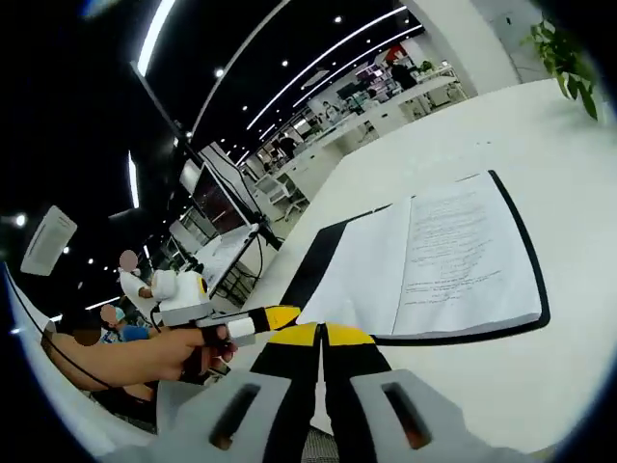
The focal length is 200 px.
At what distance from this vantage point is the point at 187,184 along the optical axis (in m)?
4.305

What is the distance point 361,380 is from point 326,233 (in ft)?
1.672

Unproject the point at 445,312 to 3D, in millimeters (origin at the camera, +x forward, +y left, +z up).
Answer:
(187, -147, -86)

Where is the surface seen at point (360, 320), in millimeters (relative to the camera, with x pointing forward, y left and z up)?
(270, -62, -120)

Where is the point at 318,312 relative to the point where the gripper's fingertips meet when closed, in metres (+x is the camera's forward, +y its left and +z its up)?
(0.222, 0.000, -0.072)

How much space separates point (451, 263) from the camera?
8.92 inches

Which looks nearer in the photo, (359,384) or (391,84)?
(359,384)

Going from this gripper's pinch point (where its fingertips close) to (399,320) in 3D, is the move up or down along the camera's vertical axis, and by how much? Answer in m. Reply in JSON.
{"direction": "down", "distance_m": 0.043}

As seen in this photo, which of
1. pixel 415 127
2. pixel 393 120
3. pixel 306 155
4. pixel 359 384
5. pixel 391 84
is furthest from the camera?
pixel 391 84

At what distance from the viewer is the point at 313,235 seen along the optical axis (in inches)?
24.05

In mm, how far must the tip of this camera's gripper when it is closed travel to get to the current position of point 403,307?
159

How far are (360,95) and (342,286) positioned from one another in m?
5.833

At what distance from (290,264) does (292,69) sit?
5339 mm

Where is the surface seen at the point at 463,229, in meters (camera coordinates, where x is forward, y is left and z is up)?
(0.249, -0.220, 0.012)

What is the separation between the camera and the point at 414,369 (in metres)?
0.173

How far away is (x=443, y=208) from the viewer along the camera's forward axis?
30.7 centimetres

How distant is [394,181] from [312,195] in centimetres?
252.9

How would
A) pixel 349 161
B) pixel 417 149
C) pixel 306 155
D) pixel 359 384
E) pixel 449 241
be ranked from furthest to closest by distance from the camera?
1. pixel 306 155
2. pixel 349 161
3. pixel 417 149
4. pixel 449 241
5. pixel 359 384

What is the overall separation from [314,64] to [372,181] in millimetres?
5303

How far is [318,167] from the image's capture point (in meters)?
2.638

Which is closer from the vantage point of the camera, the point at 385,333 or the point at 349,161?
the point at 385,333

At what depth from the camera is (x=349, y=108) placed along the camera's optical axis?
4924mm

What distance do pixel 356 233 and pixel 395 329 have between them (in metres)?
0.266

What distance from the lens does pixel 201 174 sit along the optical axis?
544mm

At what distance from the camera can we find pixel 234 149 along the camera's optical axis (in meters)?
5.261

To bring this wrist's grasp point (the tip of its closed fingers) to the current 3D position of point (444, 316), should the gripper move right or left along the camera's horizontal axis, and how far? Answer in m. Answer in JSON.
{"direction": "right", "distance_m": 0.140}

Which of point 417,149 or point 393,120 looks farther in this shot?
point 393,120
